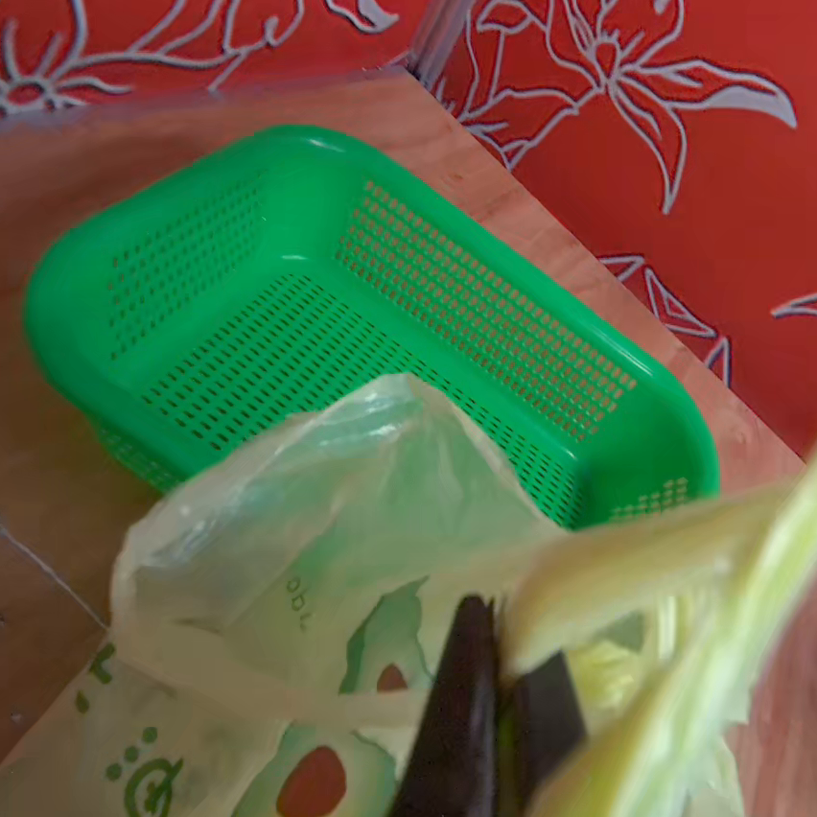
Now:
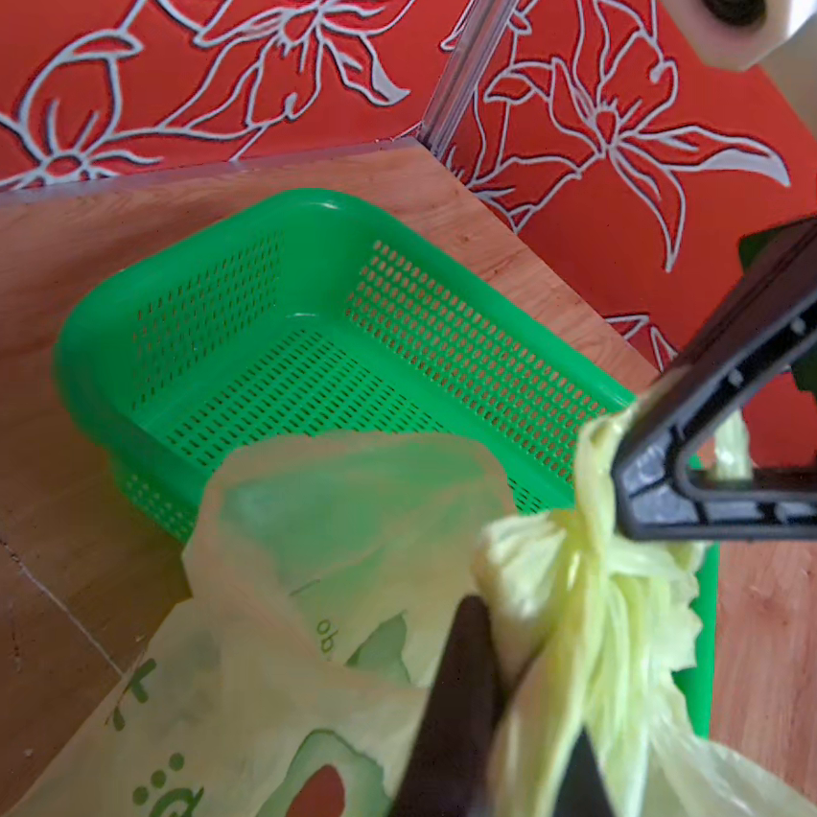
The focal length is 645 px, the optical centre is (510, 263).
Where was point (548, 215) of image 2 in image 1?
[543, 151]
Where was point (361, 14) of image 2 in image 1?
out of view
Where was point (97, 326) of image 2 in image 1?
[68, 276]
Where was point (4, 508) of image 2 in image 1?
out of view
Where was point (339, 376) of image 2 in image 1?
[330, 322]
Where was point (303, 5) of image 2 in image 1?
out of view
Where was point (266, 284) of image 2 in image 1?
[250, 226]
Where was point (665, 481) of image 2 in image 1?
moved
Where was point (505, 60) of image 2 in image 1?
out of view
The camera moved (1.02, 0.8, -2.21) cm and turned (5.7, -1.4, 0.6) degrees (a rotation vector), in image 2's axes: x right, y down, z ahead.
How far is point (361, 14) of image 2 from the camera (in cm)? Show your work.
In image 1: out of view, so can't triangulate
Estimated depth ~ 65.2 cm
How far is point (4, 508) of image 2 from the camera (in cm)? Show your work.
In image 1: out of view, so can't triangulate
Estimated depth ~ 32.7 cm
